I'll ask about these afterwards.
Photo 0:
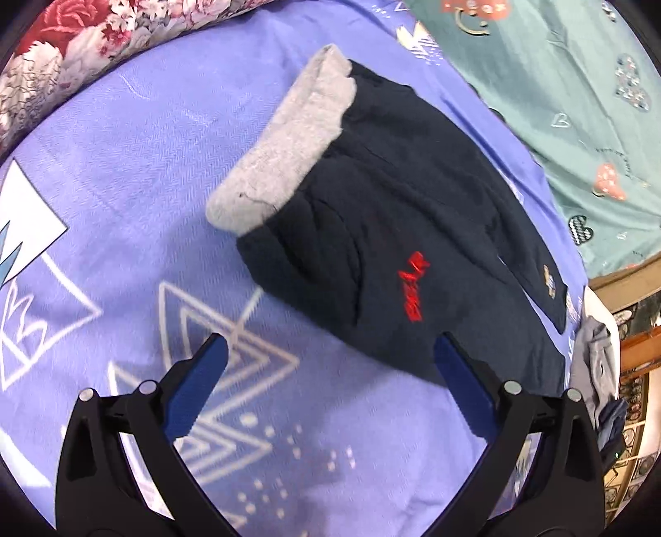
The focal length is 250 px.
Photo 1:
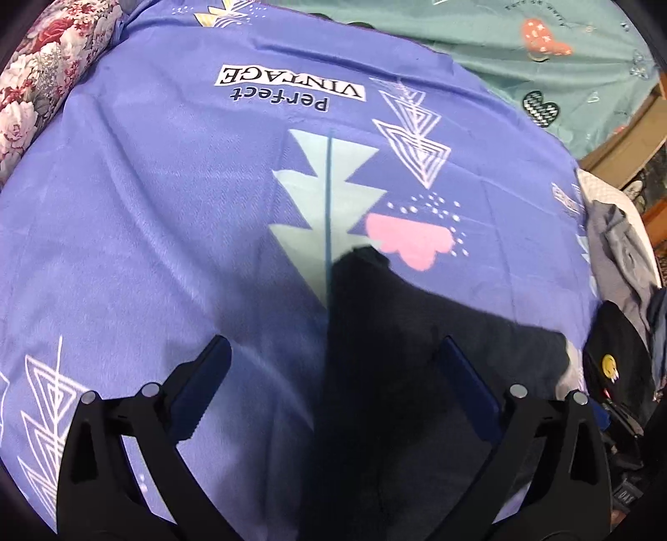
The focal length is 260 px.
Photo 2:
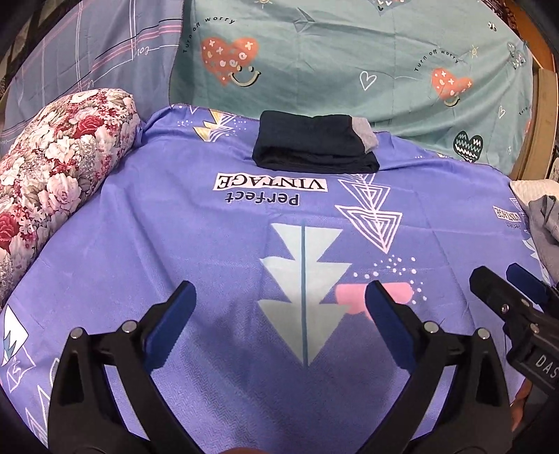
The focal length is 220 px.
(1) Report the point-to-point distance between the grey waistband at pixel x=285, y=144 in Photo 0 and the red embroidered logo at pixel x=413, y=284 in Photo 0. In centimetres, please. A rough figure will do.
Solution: 13
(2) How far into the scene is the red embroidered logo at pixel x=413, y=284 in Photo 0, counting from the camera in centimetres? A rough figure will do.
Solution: 17
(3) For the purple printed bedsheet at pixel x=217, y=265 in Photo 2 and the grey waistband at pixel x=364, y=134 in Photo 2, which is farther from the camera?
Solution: grey waistband
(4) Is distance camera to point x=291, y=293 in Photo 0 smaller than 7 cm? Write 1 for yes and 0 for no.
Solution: 0
